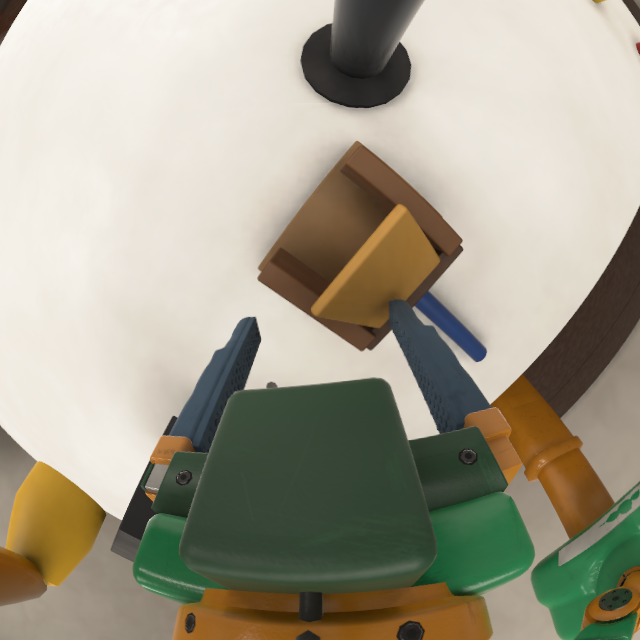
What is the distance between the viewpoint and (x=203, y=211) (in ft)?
0.765

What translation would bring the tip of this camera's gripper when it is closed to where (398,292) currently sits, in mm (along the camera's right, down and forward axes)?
(46, -17, -4)

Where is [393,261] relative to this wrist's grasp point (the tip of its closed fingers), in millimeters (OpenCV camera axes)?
(35, -30, -36)

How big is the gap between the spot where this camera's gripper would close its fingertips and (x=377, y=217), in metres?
0.108

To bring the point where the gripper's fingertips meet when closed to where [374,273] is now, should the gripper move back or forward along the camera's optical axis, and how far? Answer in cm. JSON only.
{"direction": "back", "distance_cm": 3.8}

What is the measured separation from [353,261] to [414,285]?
0.233 feet

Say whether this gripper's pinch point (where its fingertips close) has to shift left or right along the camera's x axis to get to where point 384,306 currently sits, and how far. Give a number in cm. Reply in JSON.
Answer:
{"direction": "right", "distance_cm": 3.8}

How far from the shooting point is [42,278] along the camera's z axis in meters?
0.252

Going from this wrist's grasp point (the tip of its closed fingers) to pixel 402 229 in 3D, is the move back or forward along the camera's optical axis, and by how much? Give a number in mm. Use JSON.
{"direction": "back", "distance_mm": 53}

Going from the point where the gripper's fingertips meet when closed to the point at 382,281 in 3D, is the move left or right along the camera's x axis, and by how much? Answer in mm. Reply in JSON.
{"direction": "right", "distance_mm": 31}

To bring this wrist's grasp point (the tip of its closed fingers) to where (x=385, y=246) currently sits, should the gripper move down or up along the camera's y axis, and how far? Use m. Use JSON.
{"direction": "up", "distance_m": 0.033}

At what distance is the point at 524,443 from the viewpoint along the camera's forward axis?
440 mm

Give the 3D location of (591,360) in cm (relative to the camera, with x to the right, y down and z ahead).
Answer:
(198.7, 29.6, 130.9)

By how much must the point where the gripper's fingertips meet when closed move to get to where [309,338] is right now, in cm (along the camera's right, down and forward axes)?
(-1.3, 1.9, 12.4)

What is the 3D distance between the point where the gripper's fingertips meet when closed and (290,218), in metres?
0.120

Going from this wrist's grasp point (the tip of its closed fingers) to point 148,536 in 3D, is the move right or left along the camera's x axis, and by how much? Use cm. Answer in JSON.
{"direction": "left", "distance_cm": 3.9}

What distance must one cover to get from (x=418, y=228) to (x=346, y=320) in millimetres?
62

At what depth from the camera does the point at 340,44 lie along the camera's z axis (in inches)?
4.87

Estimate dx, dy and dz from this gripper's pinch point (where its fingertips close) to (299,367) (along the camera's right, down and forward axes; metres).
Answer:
(-0.025, 0.053, 0.141)

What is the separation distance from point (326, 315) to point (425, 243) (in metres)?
0.067
